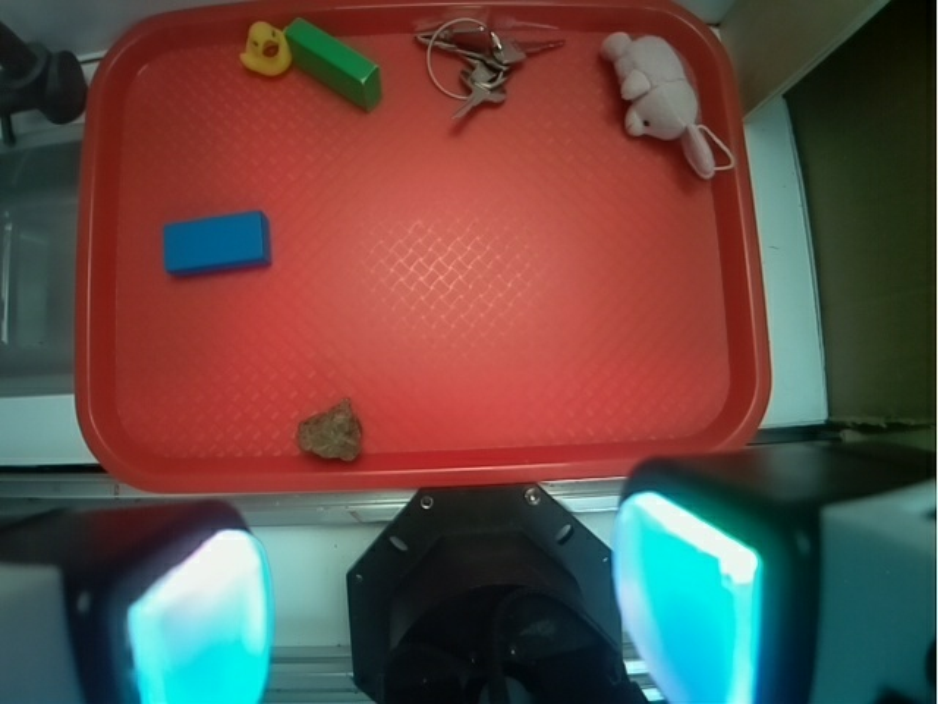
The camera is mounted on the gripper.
Give me the range from the camera to the blue block near 219,242. [mm] Leave out the unit.
289

Give me the range from the camera to the red tray near 440,439. [mm] Leave out the unit.
288

Tell me if the blue block near 219,242 would slide into a 70 millimetres opening without touching the sides. True or false?
True.

